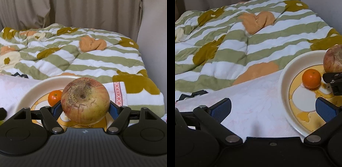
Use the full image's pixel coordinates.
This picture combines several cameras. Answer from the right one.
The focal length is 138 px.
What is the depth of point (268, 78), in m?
0.301
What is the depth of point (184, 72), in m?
0.552
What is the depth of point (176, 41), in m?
0.737
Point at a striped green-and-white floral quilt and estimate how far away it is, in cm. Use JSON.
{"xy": [218, 46], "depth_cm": 61.2}
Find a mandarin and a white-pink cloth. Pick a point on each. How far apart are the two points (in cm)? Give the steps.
Mandarin: at (311, 78), depth ≈ 24.1 cm
White-pink cloth: at (251, 102), depth ≈ 24.9 cm
Difference in the image plane ≈ 11.7 cm
Depth difference = 24.9 − 24.1 = 0.8 cm
Total distance = √(difference in the image plane² + depth difference²) = √(11.7² + 0.8²) = 11.7 cm
